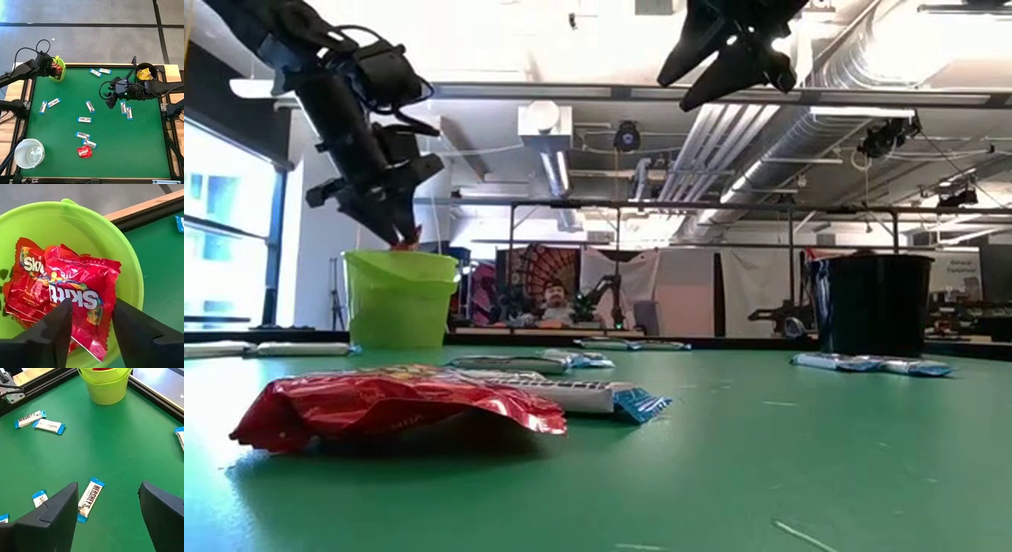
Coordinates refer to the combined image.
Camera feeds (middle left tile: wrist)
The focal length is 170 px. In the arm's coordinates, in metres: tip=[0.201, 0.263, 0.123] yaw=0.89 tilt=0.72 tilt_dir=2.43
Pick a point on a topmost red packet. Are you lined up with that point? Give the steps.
Topmost red packet: at (83, 281)
Where the gripper would land if it went straight down: (94, 306)
Offset right in the image ≈ -0.008 m
Offset up in the image ≈ 0.016 m
Image right, in the arm's axes = (cos(yaw), sin(yaw)) = (cos(0.89), sin(0.89)) = (0.629, 0.777)
Image up, in the arm's axes = (-sin(yaw), cos(yaw)) = (-0.777, 0.629)
Move = offset right × image right + offset up × image up = -0.008 × (0.629, 0.777) + 0.016 × (-0.777, 0.629) = (-0.017, 0.004) m
Target = tip + move = (0.201, 0.263) + (-0.017, 0.004) = (0.184, 0.267) m
Length of the move = √((-0.017)² + 0.004²) = 0.017 m
Lined up (within 0.02 m)? 0.017 < 0.02, so yes
